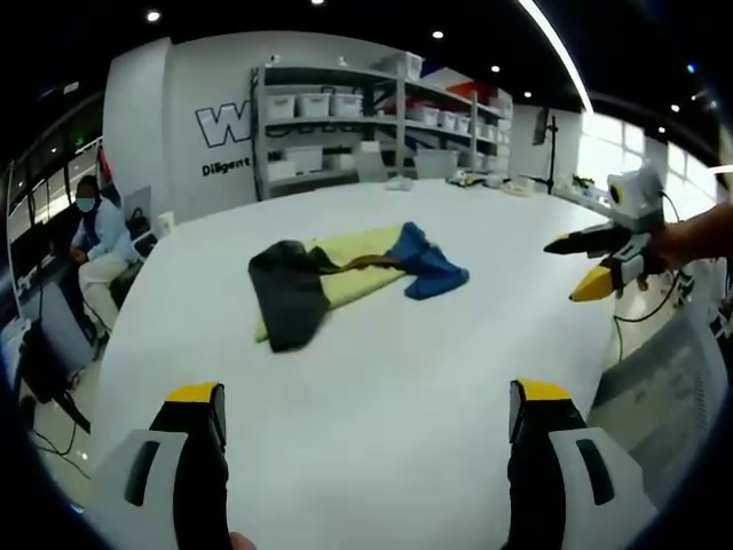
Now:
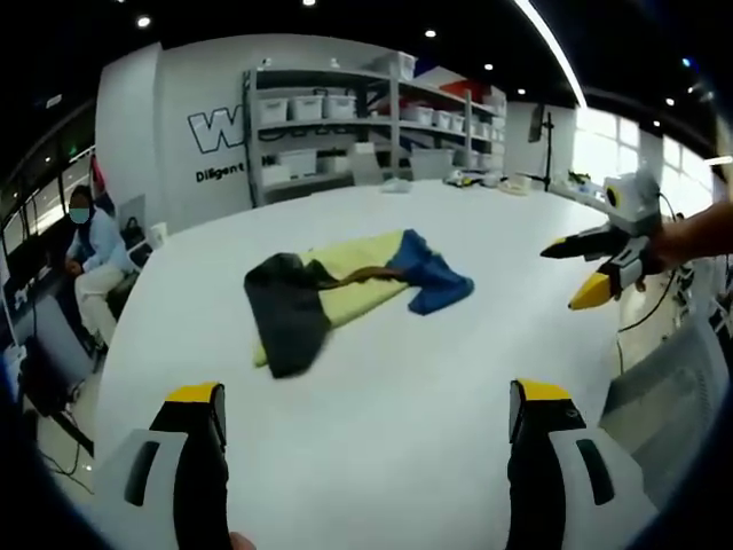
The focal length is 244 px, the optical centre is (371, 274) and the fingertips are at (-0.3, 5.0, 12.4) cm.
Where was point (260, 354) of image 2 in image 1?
[261, 330]
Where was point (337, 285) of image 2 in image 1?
[337, 271]
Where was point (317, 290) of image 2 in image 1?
[319, 275]
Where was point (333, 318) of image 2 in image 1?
[332, 300]
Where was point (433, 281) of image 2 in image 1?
[429, 270]
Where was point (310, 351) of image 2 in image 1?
[310, 328]
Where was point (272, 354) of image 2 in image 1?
[272, 330]
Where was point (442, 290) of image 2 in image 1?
[438, 278]
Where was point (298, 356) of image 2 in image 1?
[297, 333]
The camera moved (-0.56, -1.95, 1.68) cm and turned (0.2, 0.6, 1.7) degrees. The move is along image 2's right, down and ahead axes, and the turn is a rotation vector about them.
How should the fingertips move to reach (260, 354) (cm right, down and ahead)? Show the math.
Same point in image 1: (261, 330)
Lens distortion: too large to triangulate
Depth by eye ≈ 25.6 cm
Right of the camera ≈ -13.1 cm
Down from the camera ≈ 9.5 cm
Offset = (right, down, depth) - fingertips = (-13.1, 9.5, 25.6) - (-0.3, 5.0, 12.4) = (-12.8, 4.5, 13.2) cm
If I closed now, would that point be between the fingertips? no
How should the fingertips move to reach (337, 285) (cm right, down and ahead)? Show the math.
Same point in image 1: (337, 271)
Lens distortion: small
Corrected for the turn = (337, 271) rotated by (-0.2, -0.6, -1.7) degrees = (334, 273)
Parallax in y = 273 - 285 = -12 px
Pixels from centre = 273 - 274 = -1 px
Depth = (focal length · move down - pixels from centre · move ahead) / parallax = (244 · (-1.95) - (-1) · 1.68) / (-12) = (-475.8 - (-1.68)) / (-12) = -474.12 / (-12) = 39.5 cm
Right of the camera = (x - centre x) · depth / focal length = (337 - 371) · 39.5 / 244 = -5.5 cm
Down from the camera = (y - centre y) · depth / focal length = (285 - 274) · 39.5 / 244 = 1.8 cm
Offset = (right, down, depth) - fingertips = (-5.5, 1.8, 39.5) - (-0.3, 5.0, 12.4) = (-5.2, -3.2, 27.1) cm
If I closed now, would that point be between the fingertips? no
